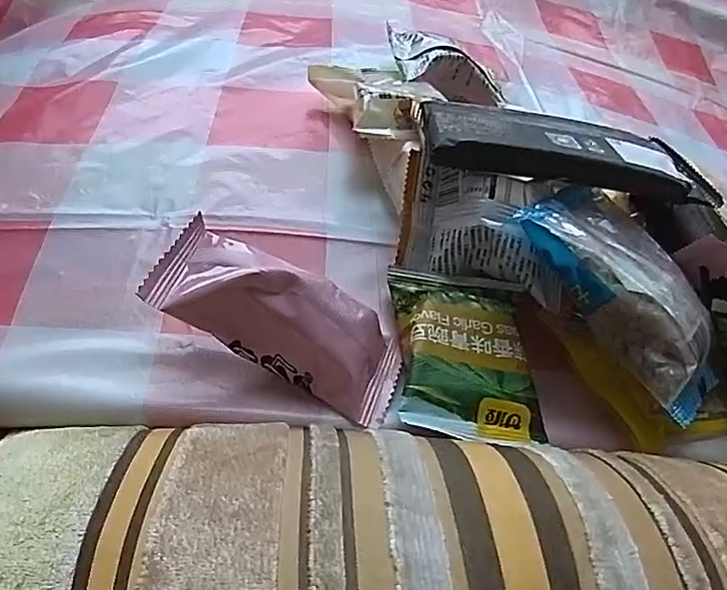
Prompt: Between the spot at <85, 102> and the spot at <43, 450>, what's closest to the camera?
Response: spot at <43, 450>

Prompt: Give me the depth of the spot at <223, 295>. Use millimetres. No need to be exact. Leave out the unit.
Response: 183

Prompt: the camera and the spot at <42, 503> less than 68 millimeters apart? (yes/no)
Response: No

